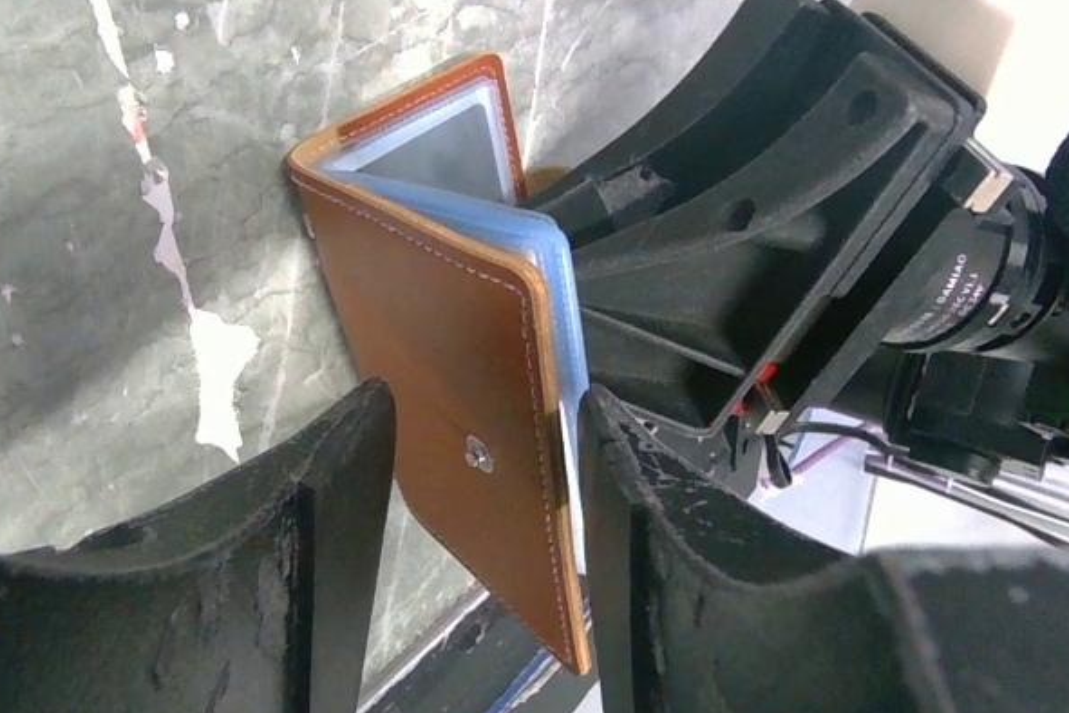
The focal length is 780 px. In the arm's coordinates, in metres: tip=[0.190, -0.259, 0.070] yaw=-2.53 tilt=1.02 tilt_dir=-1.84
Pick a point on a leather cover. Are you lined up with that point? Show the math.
Leather cover: at (442, 301)
Spot straight below the gripper: (277, 319)
Error right in the image ~ 0.000 m
Error up in the image ~ 0.016 m
Image right, in the arm's axes = (cos(yaw), sin(yaw)) = (cos(-2.53), sin(-2.53)) = (-0.819, -0.574)
Image up, in the arm's axes = (-sin(yaw), cos(yaw)) = (0.574, -0.819)
Move = error right * image right + error up * image up = 0.000 * (-0.819, -0.574) + 0.016 * (0.574, -0.819) = (0.009, -0.013) m
New position = tip + move = (0.190, -0.259) + (0.009, -0.013) = (0.199, -0.272) m
Distance to move = sqrt(0.009**2 + (-0.013)**2) = 0.016 m
Lined up (within 0.02 m)? 0.016 < 0.02, so yes
